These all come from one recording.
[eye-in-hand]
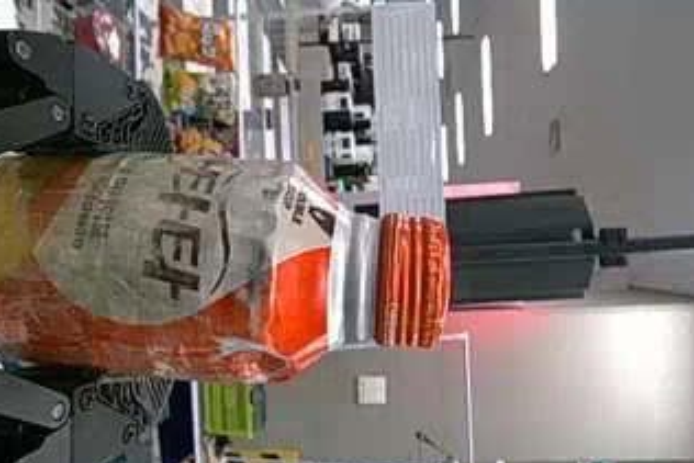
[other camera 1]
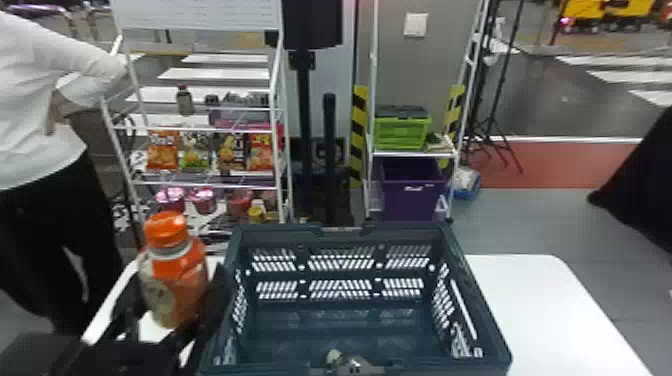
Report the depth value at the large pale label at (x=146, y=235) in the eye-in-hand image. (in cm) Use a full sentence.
The distance between the lens and the large pale label at (x=146, y=235) in the eye-in-hand image is 12.5 cm.
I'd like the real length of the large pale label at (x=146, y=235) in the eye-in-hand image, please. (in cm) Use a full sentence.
In real life, the large pale label at (x=146, y=235) in the eye-in-hand image is about 7.9 cm long.
